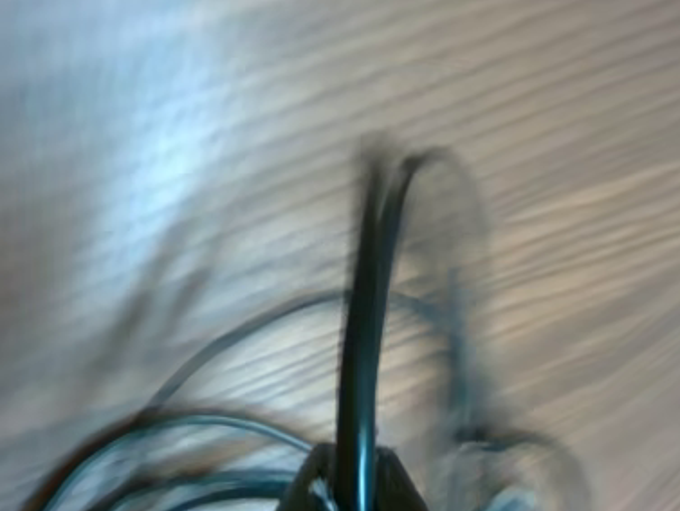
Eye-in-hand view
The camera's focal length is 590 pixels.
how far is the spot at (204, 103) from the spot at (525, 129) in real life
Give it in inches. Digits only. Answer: 5.4
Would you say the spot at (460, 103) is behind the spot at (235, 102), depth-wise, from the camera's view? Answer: Yes.
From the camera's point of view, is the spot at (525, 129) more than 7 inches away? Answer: Yes.
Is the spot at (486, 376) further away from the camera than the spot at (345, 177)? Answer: Yes.
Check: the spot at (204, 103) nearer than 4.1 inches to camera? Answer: No.
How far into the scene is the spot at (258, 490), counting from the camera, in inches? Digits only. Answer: 8.4
